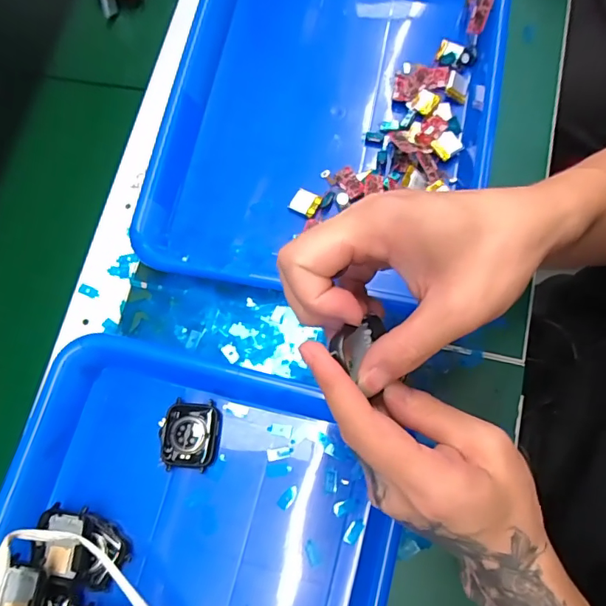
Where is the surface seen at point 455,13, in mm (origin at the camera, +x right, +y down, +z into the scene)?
(137, -254, 443)

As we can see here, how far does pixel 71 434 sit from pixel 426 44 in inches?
16.99

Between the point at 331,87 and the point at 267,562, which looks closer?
the point at 267,562

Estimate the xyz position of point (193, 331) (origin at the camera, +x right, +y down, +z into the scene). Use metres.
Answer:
(-0.080, 0.024, 0.355)

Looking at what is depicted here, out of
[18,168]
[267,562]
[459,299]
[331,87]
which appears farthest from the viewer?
[18,168]

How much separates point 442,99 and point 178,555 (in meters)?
0.397

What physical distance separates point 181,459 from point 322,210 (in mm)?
210

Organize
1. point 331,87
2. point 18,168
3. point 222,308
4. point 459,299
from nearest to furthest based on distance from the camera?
point 459,299, point 222,308, point 331,87, point 18,168

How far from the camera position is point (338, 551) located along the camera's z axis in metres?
0.296

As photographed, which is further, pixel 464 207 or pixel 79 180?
pixel 79 180

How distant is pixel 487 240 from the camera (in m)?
0.201

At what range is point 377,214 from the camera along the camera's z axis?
0.200 m

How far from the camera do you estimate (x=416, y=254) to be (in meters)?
0.201

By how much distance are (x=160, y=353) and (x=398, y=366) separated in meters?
0.181

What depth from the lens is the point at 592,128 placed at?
0.637 m

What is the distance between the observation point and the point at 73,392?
33.3cm

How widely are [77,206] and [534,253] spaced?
1.528 feet

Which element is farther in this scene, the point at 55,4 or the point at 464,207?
the point at 55,4

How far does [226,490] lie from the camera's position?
1.035 ft

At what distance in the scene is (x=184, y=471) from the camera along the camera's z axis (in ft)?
1.051

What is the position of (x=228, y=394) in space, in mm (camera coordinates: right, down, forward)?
(-52, 66, 332)

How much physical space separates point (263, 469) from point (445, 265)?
197 millimetres

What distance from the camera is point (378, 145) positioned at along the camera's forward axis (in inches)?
15.58
